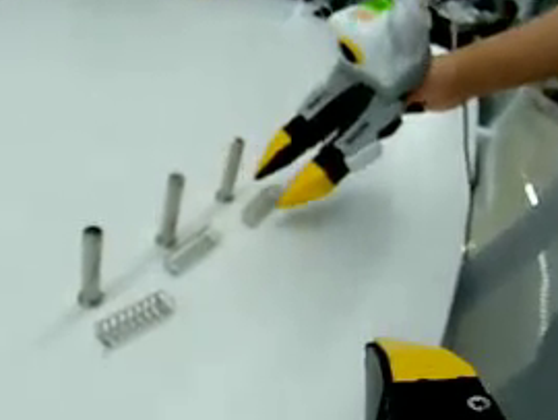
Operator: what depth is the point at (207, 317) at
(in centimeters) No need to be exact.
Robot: ~28 cm
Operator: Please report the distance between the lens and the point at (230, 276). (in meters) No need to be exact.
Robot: ~0.32 m
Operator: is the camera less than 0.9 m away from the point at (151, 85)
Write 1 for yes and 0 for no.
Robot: 1
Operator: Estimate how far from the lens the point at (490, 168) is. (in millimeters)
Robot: ~970 mm
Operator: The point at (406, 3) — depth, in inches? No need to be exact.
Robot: ~12 in
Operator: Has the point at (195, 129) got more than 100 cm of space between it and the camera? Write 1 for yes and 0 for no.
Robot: 0
